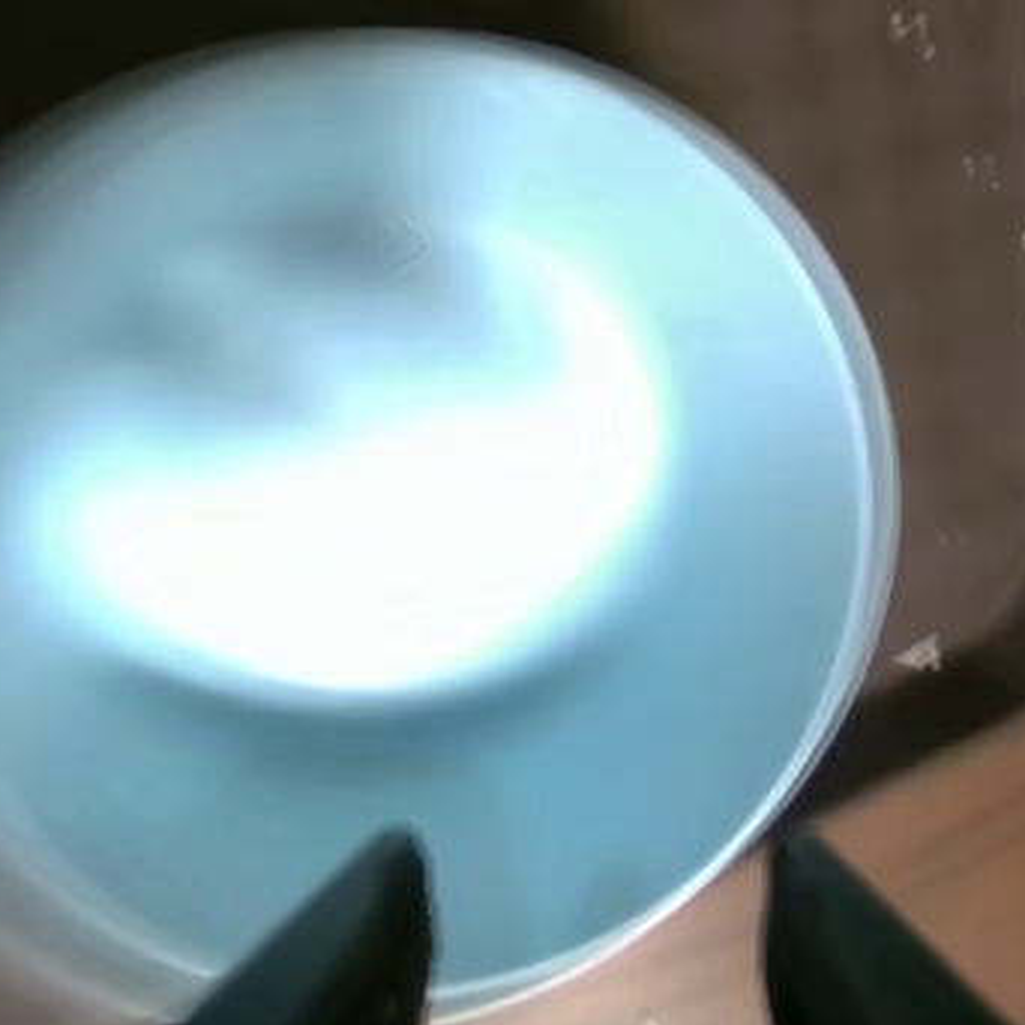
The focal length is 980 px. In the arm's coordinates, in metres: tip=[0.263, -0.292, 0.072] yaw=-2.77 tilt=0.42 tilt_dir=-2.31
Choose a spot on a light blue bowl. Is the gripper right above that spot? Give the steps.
Light blue bowl: pixel (352, 499)
Spot straight below the gripper: (413, 629)
Offset right in the picture ≈ -0.009 m
Offset up in the picture ≈ 0.023 m
Picture right, in the arm's axes = (cos(yaw), sin(yaw)) = (cos(-2.77), sin(-2.77)) = (-0.932, -0.363)
Picture up, in the arm's axes = (-sin(yaw), cos(yaw)) = (0.363, -0.932)
Move = offset right × picture right + offset up × picture up = -0.009 × (-0.932, -0.363) + 0.023 × (0.363, -0.932) = (0.017, -0.018) m
Target = tip + move = (0.263, -0.292) + (0.017, -0.018) = (0.280, -0.310) m
Length of the move = √(0.017² + (-0.018)²) = 0.025 m
Lined up (within 0.02 m)? 0.025 ≥ 0.02, so no
